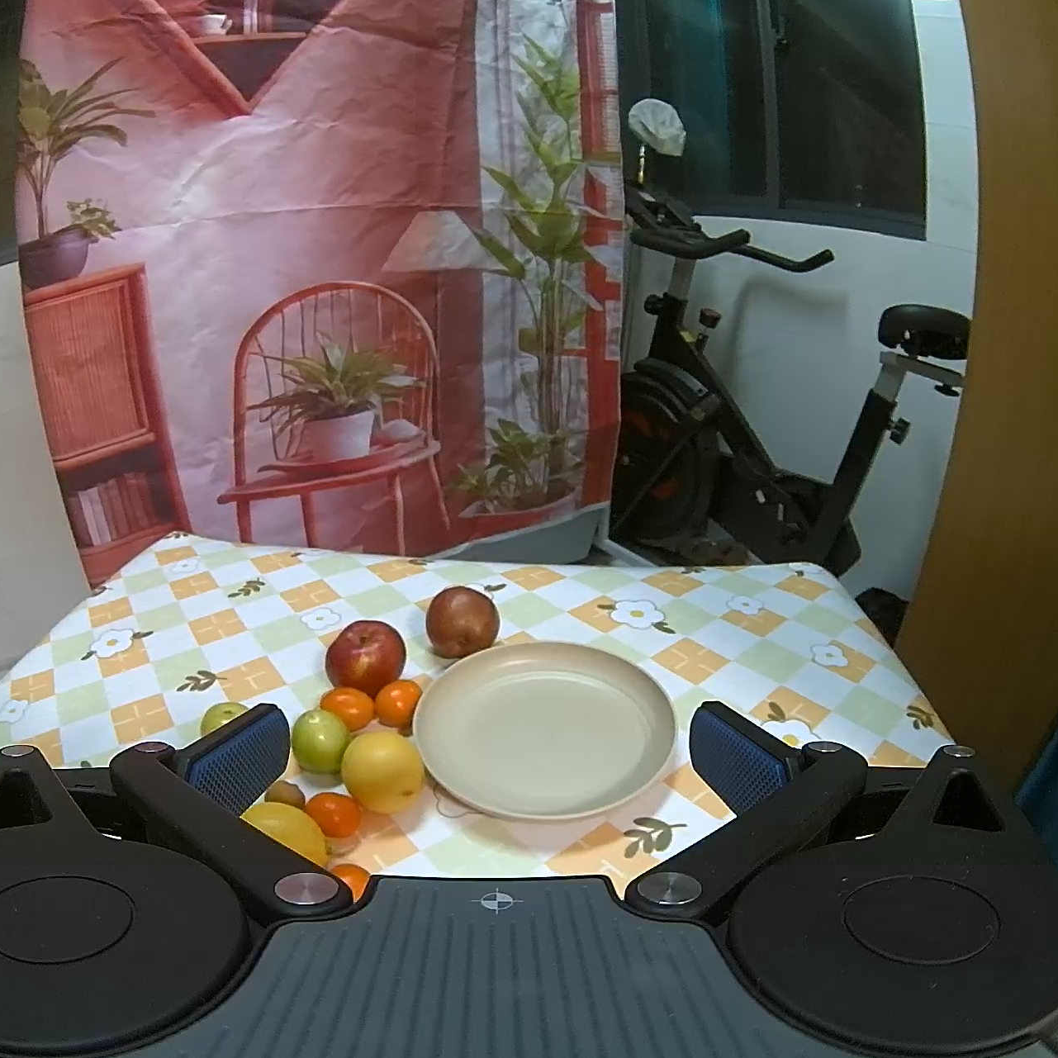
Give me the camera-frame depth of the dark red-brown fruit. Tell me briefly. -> It's 52.9 centimeters away.
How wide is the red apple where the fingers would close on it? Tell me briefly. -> 6.3 centimeters or so.
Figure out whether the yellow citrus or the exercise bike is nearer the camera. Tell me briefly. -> I'd say the yellow citrus.
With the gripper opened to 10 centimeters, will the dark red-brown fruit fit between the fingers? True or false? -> true
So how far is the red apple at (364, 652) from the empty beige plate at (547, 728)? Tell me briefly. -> ~15.5 centimeters
